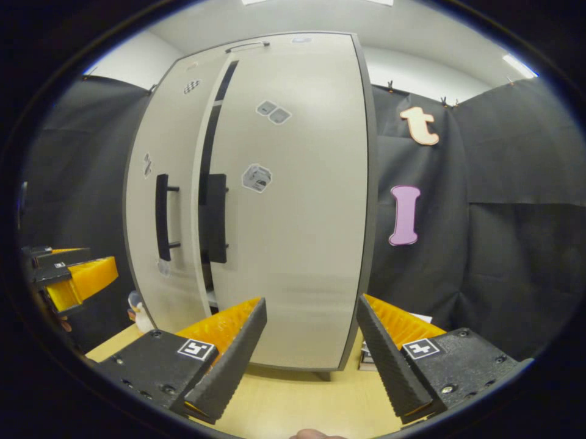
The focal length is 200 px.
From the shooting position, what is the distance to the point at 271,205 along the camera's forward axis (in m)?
0.261

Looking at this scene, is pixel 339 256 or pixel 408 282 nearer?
pixel 339 256

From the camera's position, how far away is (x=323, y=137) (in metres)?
0.245

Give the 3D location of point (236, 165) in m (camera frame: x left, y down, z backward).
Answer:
(0.079, -0.085, -0.256)

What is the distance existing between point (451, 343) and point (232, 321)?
0.126 meters

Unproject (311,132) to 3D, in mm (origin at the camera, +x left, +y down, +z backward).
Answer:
(-23, -136, -244)

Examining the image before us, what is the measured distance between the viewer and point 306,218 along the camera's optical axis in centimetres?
26.1

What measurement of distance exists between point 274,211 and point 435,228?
767mm

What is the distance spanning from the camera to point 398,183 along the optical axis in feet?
2.288

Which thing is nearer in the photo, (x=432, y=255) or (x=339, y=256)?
(x=339, y=256)

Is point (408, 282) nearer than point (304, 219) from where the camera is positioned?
No

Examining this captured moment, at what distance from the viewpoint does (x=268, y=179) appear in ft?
0.840

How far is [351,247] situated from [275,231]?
10.9 centimetres

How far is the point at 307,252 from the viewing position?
0.268 meters

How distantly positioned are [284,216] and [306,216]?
0.028m

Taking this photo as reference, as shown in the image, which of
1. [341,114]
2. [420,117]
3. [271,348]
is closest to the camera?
[341,114]

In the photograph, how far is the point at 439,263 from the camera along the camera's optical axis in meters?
0.699

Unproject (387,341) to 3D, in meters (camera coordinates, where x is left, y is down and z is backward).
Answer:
(-0.046, 0.070, -0.072)

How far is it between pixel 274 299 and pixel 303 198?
0.180m

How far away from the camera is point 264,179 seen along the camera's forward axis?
257 millimetres

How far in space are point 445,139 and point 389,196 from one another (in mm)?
454

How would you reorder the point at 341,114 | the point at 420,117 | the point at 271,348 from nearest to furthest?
the point at 341,114 < the point at 271,348 < the point at 420,117

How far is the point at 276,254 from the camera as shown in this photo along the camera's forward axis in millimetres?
271
